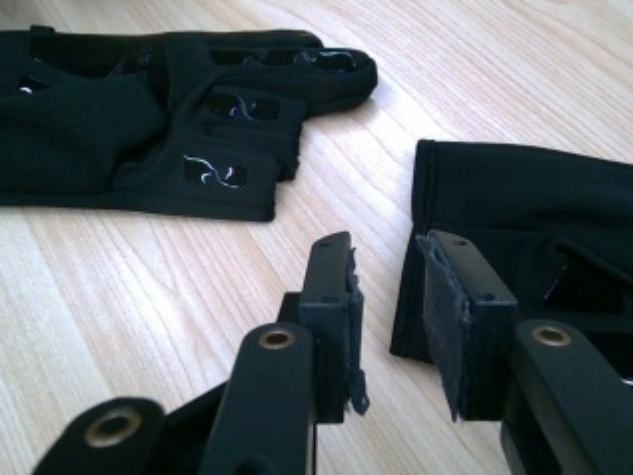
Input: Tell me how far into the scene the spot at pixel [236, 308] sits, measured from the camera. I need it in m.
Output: Somewhere near 0.175 m.
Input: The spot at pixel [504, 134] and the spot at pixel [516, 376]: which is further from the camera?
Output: It's the spot at pixel [504, 134].
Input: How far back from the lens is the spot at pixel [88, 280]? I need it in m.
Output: Roughly 0.187 m from the viewpoint.
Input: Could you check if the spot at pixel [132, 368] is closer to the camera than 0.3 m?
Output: Yes.
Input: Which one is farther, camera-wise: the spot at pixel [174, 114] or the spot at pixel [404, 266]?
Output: It's the spot at pixel [174, 114].
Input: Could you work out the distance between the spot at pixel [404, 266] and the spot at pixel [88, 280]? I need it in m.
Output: My estimate is 0.130 m.
